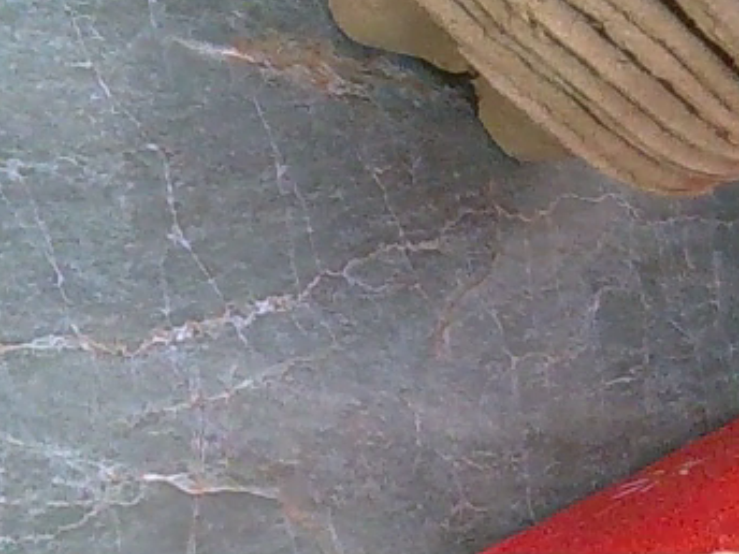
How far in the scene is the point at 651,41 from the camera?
12.3 centimetres

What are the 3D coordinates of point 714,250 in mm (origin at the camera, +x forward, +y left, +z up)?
(225, -94, 7)

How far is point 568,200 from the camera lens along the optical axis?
0.202 metres

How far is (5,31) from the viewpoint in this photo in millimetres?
147

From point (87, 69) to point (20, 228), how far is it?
3.1cm

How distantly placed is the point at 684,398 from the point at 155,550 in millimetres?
135

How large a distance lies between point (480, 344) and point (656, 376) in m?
0.054

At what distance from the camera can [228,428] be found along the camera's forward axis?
0.148 meters

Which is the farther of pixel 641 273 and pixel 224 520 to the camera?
pixel 641 273

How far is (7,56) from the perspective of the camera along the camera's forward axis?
0.146m

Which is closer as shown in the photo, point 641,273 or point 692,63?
point 692,63

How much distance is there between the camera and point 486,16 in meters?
0.130

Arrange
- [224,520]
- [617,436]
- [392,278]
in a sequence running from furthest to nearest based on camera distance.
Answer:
[617,436] → [392,278] → [224,520]

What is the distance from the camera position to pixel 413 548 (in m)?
0.160

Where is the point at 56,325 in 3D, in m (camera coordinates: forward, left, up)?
(0.139, 0.050, -0.008)

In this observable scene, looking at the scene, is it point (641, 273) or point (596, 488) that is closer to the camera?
point (596, 488)

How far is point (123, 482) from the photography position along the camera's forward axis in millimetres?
137

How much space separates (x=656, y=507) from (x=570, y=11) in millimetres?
85

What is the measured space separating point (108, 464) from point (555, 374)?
9.8cm

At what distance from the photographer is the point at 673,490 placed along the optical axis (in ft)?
0.498

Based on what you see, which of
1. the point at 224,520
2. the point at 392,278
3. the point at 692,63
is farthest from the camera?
the point at 392,278

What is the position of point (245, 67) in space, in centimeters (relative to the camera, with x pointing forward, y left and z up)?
(16.7, 2.3, 3.9)

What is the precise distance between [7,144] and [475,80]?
0.097 metres
